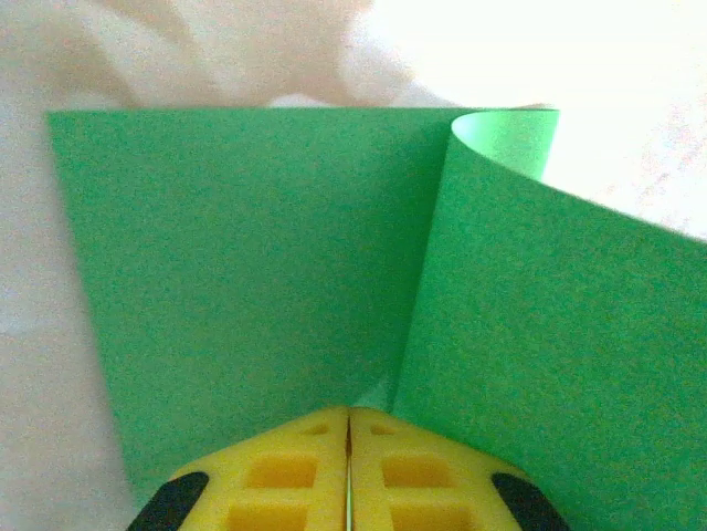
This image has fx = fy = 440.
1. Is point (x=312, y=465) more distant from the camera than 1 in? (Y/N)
Y.
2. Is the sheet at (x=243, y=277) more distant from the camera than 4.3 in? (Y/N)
N.
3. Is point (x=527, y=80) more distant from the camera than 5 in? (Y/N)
N.
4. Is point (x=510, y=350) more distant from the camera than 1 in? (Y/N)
Y.
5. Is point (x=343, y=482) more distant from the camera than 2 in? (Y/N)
Y.
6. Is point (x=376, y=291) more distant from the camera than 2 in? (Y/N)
Y.
